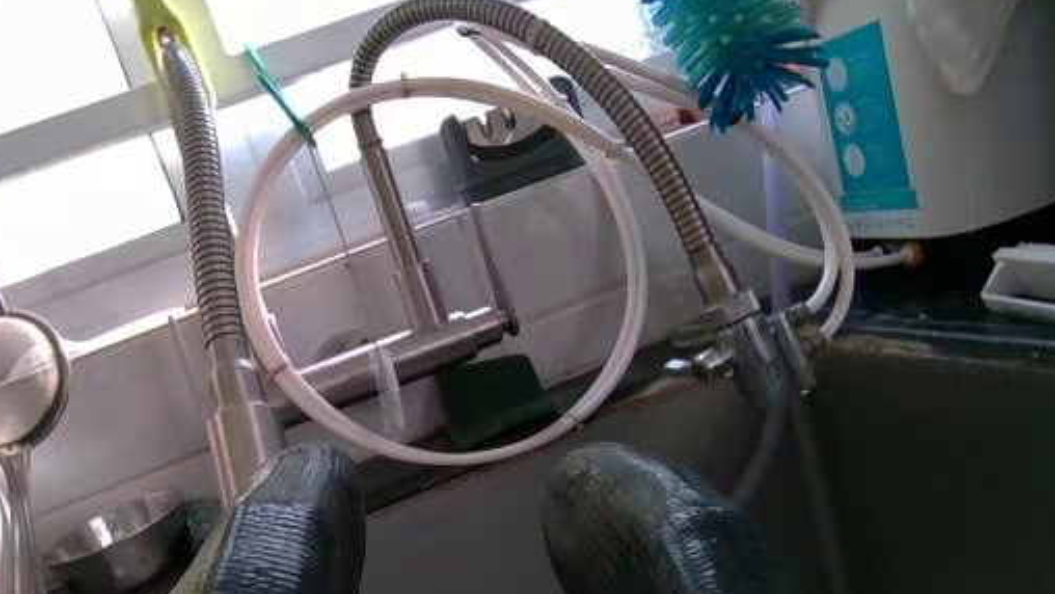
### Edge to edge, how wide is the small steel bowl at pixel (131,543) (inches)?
About 2.9 inches, judging by the image.

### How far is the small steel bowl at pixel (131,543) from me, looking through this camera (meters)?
Maybe 0.456 meters.

